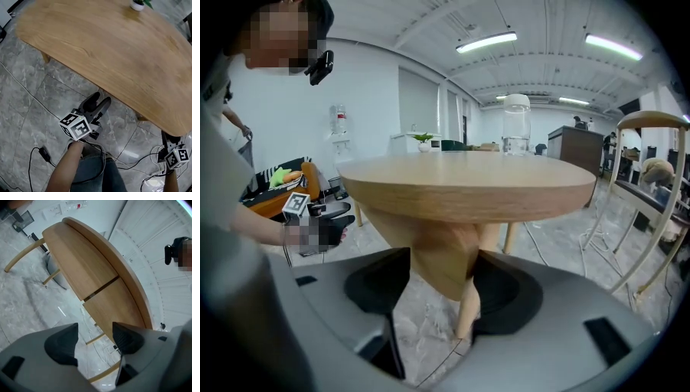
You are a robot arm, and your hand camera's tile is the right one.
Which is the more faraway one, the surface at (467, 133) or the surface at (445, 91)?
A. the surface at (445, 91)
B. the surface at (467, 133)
B

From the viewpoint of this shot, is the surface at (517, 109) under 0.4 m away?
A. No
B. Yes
B

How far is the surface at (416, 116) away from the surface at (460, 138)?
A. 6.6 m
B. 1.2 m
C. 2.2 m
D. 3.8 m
C

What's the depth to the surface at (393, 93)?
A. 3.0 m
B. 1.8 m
B

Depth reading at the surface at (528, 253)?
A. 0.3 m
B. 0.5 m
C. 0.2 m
B

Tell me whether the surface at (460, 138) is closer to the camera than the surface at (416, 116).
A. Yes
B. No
B

